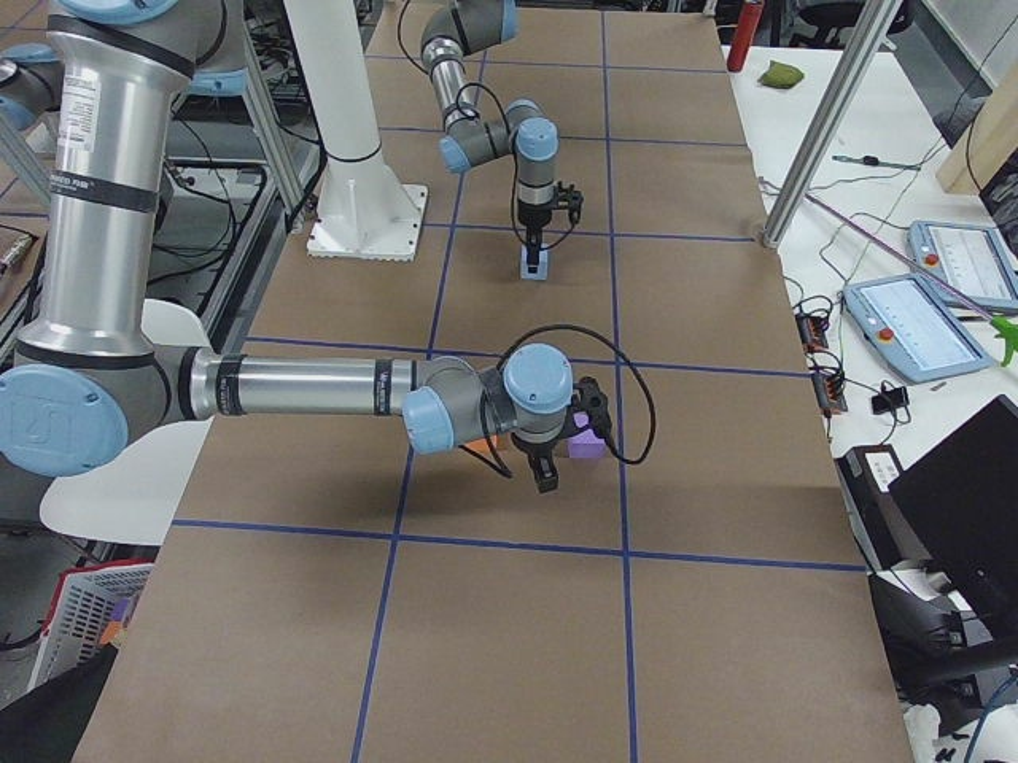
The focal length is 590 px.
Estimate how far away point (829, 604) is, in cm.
95.4
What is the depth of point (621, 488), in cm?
106.9
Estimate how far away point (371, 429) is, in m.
1.14
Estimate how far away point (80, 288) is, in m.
0.56
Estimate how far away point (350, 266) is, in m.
1.40
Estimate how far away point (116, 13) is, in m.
0.49
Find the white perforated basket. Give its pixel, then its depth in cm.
(93, 603), 165.7 cm
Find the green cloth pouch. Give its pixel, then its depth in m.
(778, 75), 2.041 m
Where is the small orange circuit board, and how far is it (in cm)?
(813, 329), 137.7 cm
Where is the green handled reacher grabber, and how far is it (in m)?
(1007, 329), 1.315 m
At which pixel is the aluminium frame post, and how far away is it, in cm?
(832, 123), 115.1 cm
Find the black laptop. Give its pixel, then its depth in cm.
(961, 496), 86.6 cm
